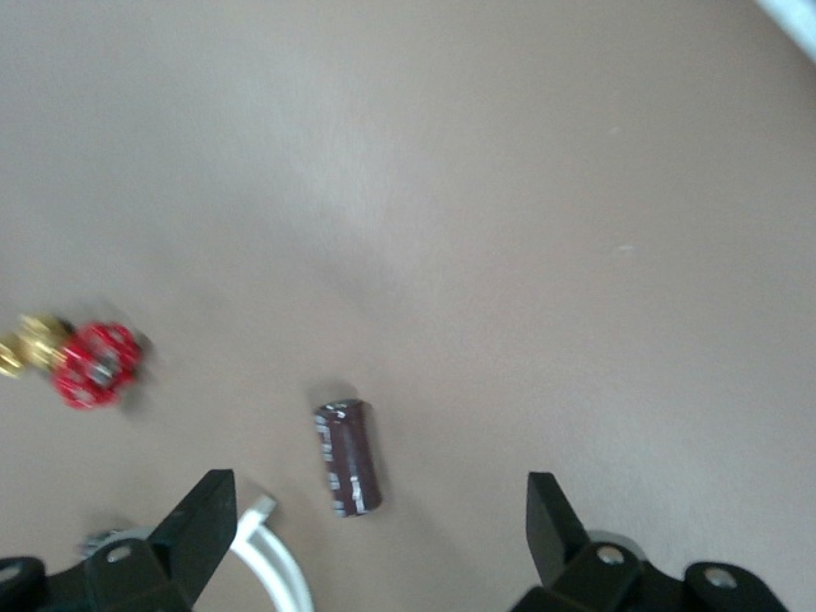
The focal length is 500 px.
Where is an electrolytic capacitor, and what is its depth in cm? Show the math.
Pixel: (347, 457)
Opposite edges: (337, 400), (363, 514)
Span in the image = √((363 - 337)² + (514 - 400)²) = 117 px
True span ≈ 6.4 cm
Depth = focal length × true span / span in the image = 500 × 6.4 / 117 = 27.4 cm
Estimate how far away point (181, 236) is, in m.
0.31
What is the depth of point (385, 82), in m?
0.30
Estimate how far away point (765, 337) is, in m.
0.29
